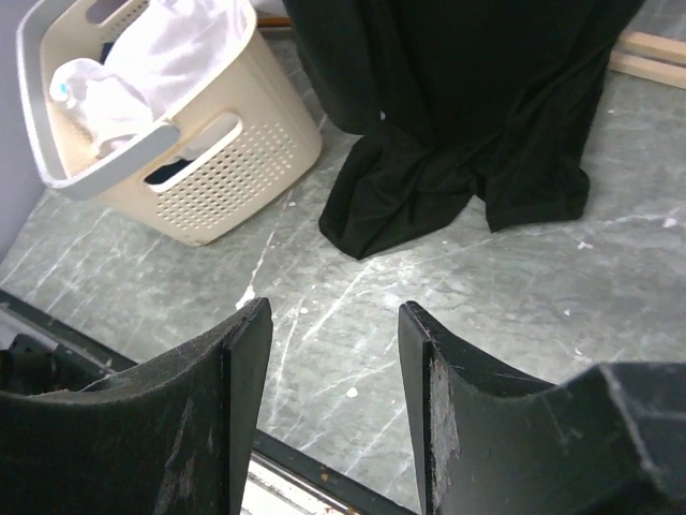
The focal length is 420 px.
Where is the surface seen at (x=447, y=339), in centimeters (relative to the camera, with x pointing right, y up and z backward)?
(2.3, -2.0, -10.1)

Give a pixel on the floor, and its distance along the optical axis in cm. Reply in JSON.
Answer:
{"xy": [442, 266], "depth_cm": 43.8}

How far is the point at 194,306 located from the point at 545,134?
0.448 m

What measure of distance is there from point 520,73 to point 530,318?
24.3 centimetres

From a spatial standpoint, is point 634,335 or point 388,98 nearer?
point 634,335

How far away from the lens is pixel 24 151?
28.69 inches

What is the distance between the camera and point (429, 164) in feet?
1.499

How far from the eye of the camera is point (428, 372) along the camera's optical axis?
92mm

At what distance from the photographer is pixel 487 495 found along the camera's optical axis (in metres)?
0.061

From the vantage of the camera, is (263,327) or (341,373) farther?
(341,373)

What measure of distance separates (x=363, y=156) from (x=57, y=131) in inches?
13.88

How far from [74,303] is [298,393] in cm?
39.8

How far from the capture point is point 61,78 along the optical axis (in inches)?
18.68

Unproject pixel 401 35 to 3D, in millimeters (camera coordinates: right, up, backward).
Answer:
(45, 195, -373)

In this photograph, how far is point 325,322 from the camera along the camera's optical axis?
18.16 inches

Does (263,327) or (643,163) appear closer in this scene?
(263,327)

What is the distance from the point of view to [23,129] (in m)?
0.721

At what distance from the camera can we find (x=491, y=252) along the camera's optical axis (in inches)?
16.74
